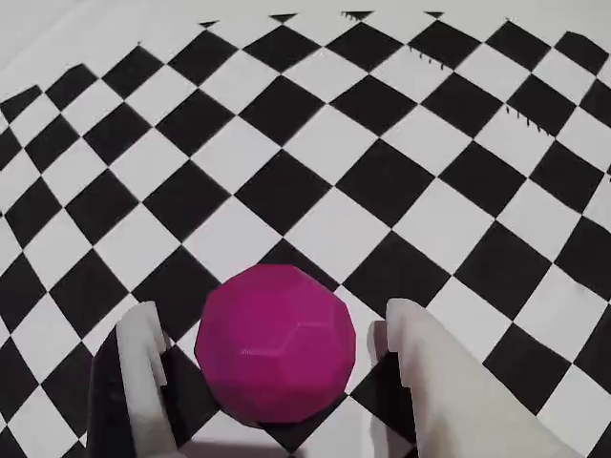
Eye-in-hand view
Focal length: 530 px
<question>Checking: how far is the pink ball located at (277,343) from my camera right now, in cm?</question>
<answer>9.2</answer>
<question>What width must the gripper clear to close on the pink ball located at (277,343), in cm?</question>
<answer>3.2</answer>
